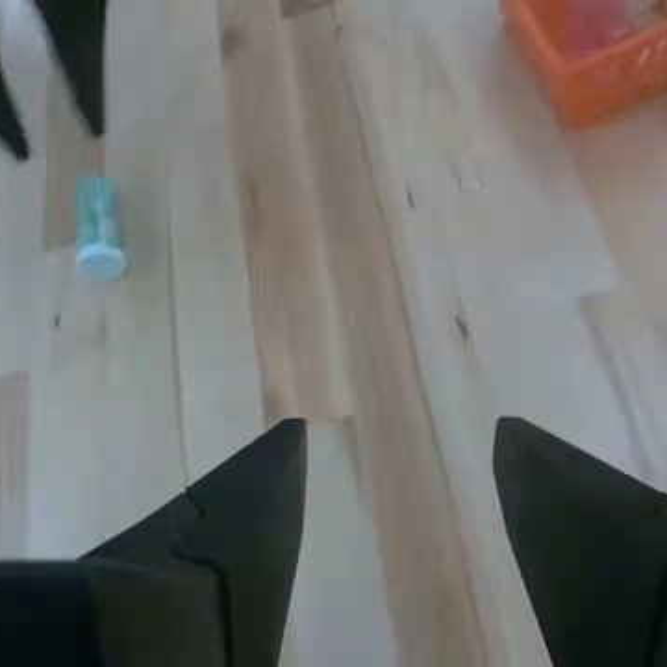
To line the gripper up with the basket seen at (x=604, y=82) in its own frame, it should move 10.4cm right and 6.8cm up.
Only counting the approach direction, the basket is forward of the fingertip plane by 19.1cm.
